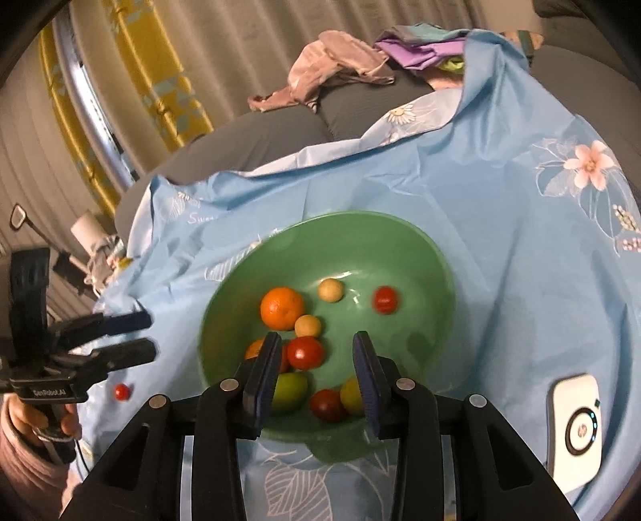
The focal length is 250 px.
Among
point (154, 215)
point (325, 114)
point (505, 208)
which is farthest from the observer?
point (154, 215)

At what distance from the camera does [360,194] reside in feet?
1.185

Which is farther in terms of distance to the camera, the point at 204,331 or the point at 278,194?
the point at 278,194

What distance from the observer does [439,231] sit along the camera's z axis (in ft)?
0.942

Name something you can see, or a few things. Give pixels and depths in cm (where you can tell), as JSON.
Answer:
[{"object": "green bowl", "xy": [417, 257], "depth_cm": 19.5}, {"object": "yellow patterned curtain", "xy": [136, 77]}, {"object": "light blue flowered cloth", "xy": [521, 241], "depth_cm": 22.4}, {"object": "green fruit", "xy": [289, 392], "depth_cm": 18.5}, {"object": "grey sofa", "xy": [261, 136], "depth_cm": 52.3}]

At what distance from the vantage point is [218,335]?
0.693ft

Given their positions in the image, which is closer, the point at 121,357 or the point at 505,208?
the point at 121,357

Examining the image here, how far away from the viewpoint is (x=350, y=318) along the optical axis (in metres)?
0.244

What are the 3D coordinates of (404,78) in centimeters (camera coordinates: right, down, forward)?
(20.2, -46.3, 42.1)

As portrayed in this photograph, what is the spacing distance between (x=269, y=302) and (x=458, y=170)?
39.9cm

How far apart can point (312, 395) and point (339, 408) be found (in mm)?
36

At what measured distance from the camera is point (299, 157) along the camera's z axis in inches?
20.31

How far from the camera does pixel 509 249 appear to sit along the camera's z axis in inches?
8.89

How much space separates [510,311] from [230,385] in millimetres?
238

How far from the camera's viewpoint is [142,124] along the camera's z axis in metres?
0.749

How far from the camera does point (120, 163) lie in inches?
33.03

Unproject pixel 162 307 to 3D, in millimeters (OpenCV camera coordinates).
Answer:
(-287, 61, 382)

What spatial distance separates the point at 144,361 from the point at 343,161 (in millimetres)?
515
